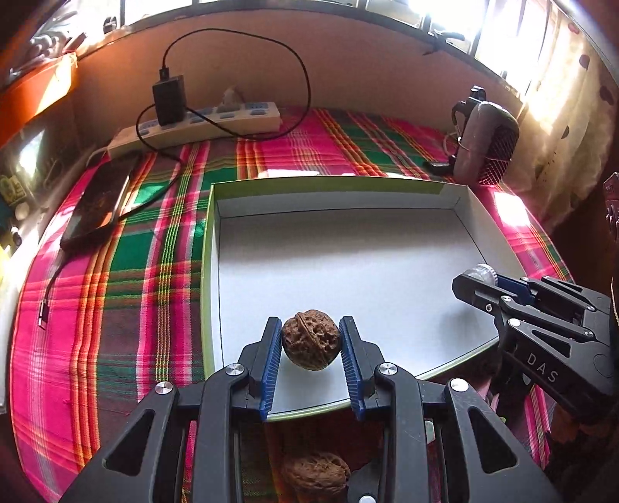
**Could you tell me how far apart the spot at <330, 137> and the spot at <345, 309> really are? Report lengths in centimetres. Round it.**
25

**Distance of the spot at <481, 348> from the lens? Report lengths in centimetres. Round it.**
14

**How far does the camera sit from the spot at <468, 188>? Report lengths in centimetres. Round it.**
20

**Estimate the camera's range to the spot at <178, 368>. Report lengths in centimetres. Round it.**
11

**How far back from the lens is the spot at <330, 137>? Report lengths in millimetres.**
297

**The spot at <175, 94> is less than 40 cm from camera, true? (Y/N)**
Y

